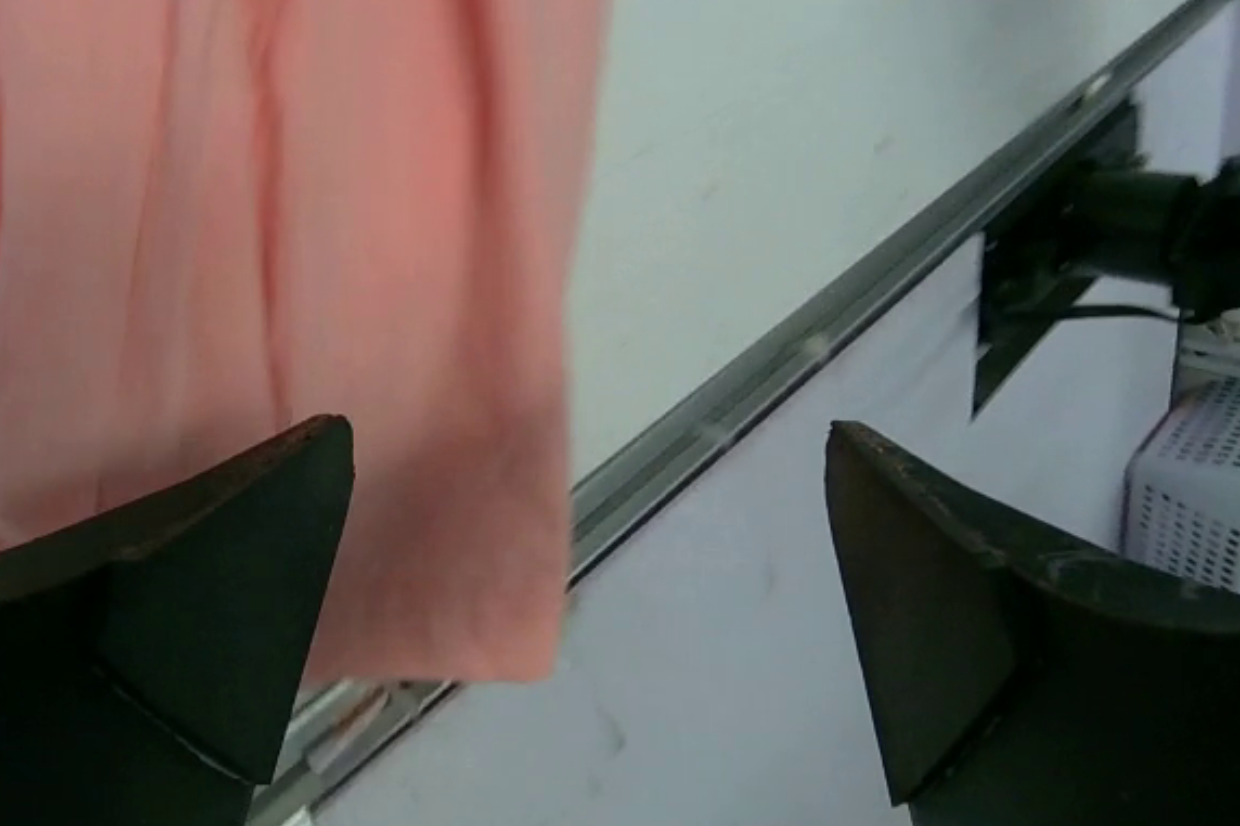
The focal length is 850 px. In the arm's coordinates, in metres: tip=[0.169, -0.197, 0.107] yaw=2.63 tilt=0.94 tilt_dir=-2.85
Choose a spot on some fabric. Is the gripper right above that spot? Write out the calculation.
Fabric: at (267, 61)
Where the gripper would land: (332, 334)
Offset right in the picture ≈ -0.010 m
Offset up in the picture ≈ 0.067 m
Picture right, in the arm's axes = (cos(yaw), sin(yaw)) = (cos(2.63), sin(2.63)) = (-0.872, 0.490)
Picture up, in the arm's axes = (-sin(yaw), cos(yaw)) = (-0.490, -0.872)
Move = offset right × picture right + offset up × picture up = -0.010 × (-0.872, 0.490) + 0.067 × (-0.490, -0.872) = (-0.024, -0.063) m
Target = tip + move = (0.169, -0.197) + (-0.024, -0.063) = (0.145, -0.260) m
Distance to move = √((-0.024)² + (-0.063)²) = 0.067 m
Lined up (within 0.02 m)? 0.067 ≥ 0.02, so no
